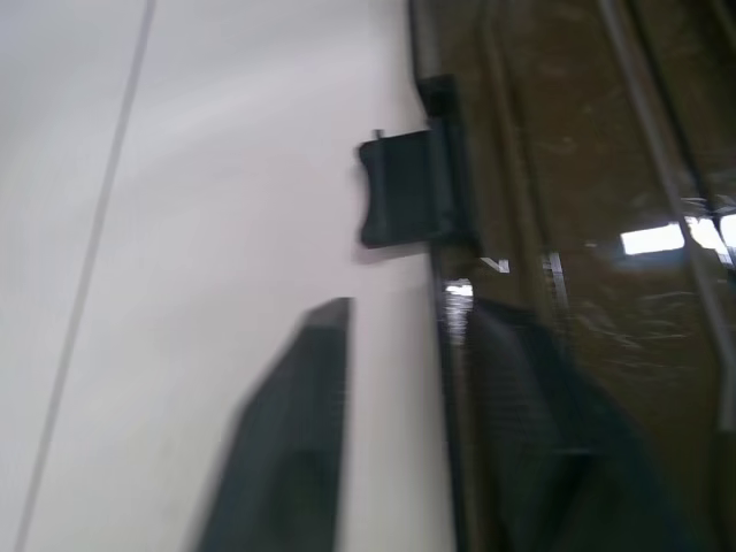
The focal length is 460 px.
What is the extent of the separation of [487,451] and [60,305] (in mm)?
143

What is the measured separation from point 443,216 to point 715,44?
77 millimetres

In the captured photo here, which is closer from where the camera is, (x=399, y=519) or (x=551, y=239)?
(x=399, y=519)

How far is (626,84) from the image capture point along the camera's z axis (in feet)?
0.361

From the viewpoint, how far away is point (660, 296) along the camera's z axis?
92 millimetres

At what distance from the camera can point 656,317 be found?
0.299 feet

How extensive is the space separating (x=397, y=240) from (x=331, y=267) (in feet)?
0.075

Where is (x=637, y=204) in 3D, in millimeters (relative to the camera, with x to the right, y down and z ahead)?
(60, -17, 100)

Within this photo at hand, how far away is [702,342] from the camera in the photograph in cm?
8.7

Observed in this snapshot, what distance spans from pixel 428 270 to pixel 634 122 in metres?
0.061

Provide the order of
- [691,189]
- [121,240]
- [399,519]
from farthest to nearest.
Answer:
[121,240], [691,189], [399,519]

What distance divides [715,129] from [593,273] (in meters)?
0.043

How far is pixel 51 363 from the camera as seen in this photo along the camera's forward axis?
14.1 cm

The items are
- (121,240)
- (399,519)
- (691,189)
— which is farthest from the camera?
(121,240)

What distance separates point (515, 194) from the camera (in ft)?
0.350

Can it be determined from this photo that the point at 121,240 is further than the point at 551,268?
Yes

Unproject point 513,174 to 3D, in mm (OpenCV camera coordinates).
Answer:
(35, -25, 108)

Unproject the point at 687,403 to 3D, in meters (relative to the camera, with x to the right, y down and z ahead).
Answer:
(0.059, 0.023, 0.083)

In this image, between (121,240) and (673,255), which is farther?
(121,240)

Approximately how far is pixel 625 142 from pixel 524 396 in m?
0.075

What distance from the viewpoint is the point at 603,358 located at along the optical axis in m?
0.092

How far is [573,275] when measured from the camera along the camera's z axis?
0.098 metres

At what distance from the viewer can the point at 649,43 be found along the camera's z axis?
11.2cm
